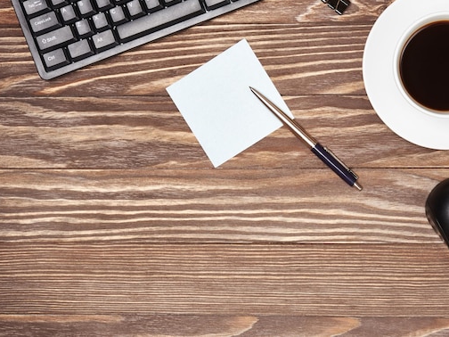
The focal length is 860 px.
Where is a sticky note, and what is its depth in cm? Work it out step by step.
Pixel: (228, 102)
Endpoints: (216, 167), (240, 41)
Size in the image = √((240 − 216)² + (167 − 41)²) = 128 px
Physical size ≈ 12.2 cm
Distance = focal length × physical size ÷ size in the image = 860 × 12.2 ÷ 128 = 82.0 cm
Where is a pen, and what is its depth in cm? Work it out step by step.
Pixel: (313, 143)
Endpoints: (249, 86), (361, 188)
Size in the image = √((361 − 249)² + (188 − 86)²) = 151 px
Physical size ≈ 14.1 cm
Distance = focal length × physical size ÷ size in the image = 860 × 14.1 ÷ 151 = 80.3 cm
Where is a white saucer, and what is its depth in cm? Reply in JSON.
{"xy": [416, 118], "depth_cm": 79.2}
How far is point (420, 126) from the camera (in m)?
0.792
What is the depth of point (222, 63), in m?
0.817
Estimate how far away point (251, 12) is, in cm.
81.2
